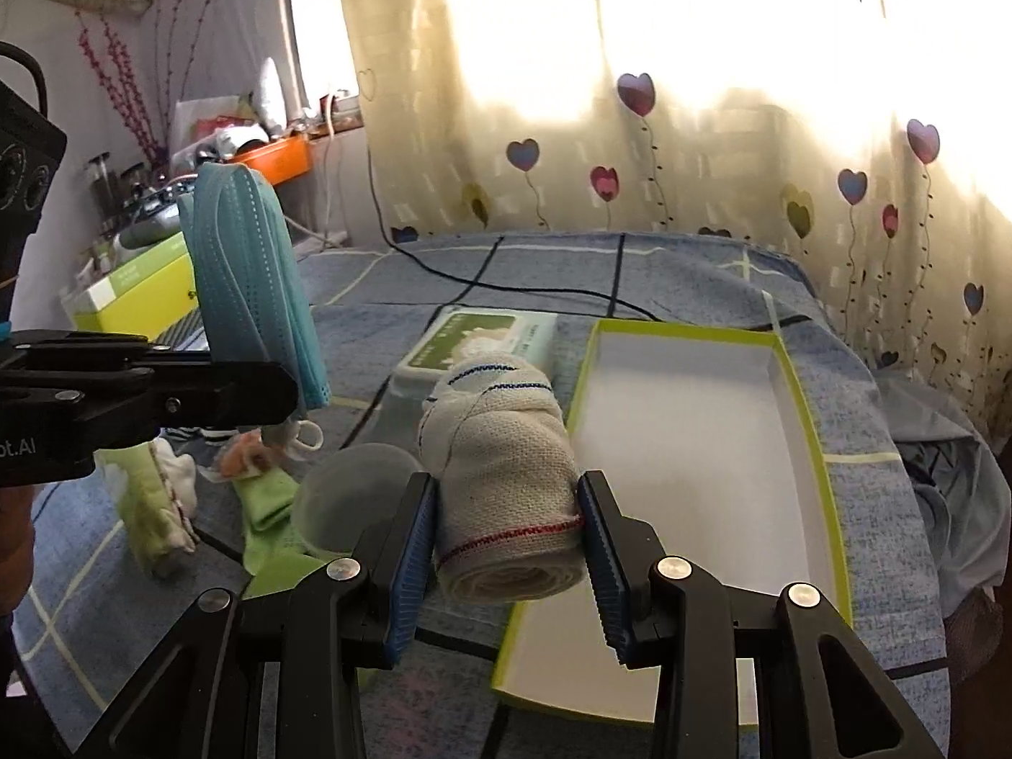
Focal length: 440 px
The real-world width of the cream towel located at [490, 433] is close to 4 cm.
